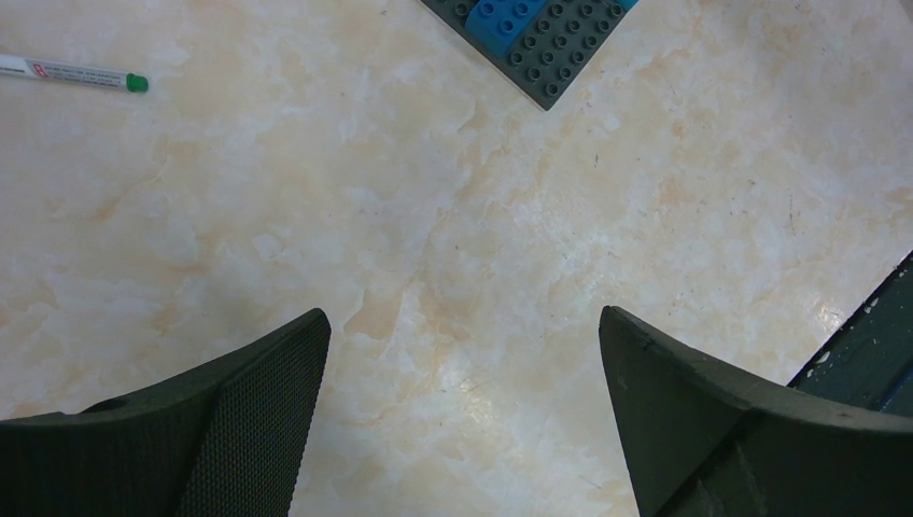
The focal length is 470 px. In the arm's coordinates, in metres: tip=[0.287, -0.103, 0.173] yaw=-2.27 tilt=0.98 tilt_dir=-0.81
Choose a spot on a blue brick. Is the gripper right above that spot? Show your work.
Blue brick: pixel (486, 29)
Spot straight below the gripper: (424, 313)
Gap right in the image: about 0.035 m
Gap up in the image: about 0.182 m
Image right, in the arm's axes = (cos(yaw), sin(yaw)) = (cos(-2.27), sin(-2.27)) = (-0.644, -0.765)
Image up, in the arm's axes = (-sin(yaw), cos(yaw)) = (0.765, -0.644)
Move = gap right * image right + gap up * image up = 0.035 * (-0.644, -0.765) + 0.182 * (0.765, -0.644) = (0.117, -0.144) m
Goal = tip + move = (0.287, -0.103) + (0.117, -0.144) = (0.404, -0.247) m
Distance to move = sqrt(0.117^2 + (-0.144)^2) = 0.186 m
Lined up (within 0.02 m)? 0.186 >= 0.02, so no
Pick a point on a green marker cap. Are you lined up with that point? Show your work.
Green marker cap: pixel (138, 83)
Spot straight below the gripper: (424, 313)
Gap right in the image: about -0.172 m
Gap up in the image: about 0.135 m
Image right, in the arm's axes = (cos(yaw), sin(yaw)) = (cos(-2.27), sin(-2.27)) = (-0.644, -0.765)
Image up, in the arm's axes = (-sin(yaw), cos(yaw)) = (0.765, -0.644)
Move = gap right * image right + gap up * image up = -0.172 * (-0.644, -0.765) + 0.135 * (0.765, -0.644) = (0.214, 0.045) m
Goal = tip + move = (0.287, -0.103) + (0.214, 0.045) = (0.501, -0.058) m
Distance to move = sqrt(0.214^2 + 0.045^2) = 0.219 m
Lined up (within 0.02 m)? 0.219 >= 0.02, so no
